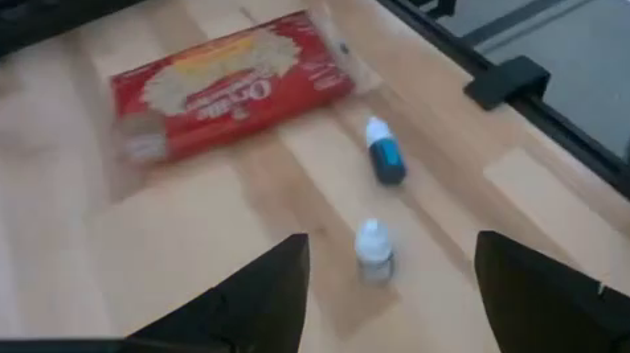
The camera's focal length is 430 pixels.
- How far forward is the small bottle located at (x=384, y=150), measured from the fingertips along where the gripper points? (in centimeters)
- around 15.4 cm
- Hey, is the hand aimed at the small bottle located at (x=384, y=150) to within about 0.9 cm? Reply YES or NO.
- NO
